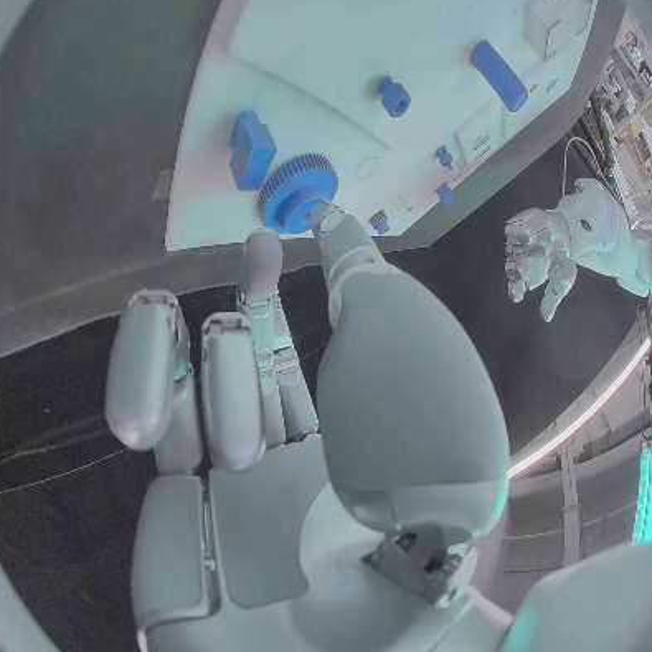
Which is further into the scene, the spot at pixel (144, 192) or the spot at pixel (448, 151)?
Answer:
spot at pixel (448, 151)
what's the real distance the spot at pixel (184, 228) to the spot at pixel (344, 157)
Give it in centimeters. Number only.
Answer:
11.8
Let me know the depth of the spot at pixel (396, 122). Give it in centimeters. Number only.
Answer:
11.6
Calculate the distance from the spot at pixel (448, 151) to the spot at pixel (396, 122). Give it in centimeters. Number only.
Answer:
13.1
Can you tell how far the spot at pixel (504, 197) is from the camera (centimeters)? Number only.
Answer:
55.1
